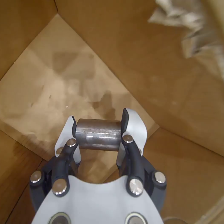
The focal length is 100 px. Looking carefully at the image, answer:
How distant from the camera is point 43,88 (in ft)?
0.56

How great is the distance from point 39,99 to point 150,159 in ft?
0.78

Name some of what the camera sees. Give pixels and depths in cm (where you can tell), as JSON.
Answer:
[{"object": "open cardboard box", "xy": [139, 53]}, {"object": "short metal cylinder", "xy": [98, 135], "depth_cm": 10.7}]

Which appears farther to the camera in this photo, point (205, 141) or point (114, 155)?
point (114, 155)

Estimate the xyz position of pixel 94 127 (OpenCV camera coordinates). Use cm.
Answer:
(-2.0, 1.9, 11.0)

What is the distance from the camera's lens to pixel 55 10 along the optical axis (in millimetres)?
137

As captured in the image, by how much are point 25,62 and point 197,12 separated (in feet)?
0.72

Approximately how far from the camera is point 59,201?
0.05 metres

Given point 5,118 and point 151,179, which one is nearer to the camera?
point 151,179

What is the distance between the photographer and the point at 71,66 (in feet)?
0.57

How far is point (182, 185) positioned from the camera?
0.14 metres

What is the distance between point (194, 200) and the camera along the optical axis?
0.394 feet

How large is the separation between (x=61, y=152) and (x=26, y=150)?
0.538 ft

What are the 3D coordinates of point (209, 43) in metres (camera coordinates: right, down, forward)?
(0.052, -0.036, 0.053)

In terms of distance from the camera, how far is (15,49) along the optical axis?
0.407ft

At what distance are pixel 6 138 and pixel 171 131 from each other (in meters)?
0.31

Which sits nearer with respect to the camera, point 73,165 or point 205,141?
point 73,165

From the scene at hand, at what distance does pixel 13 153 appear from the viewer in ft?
0.51
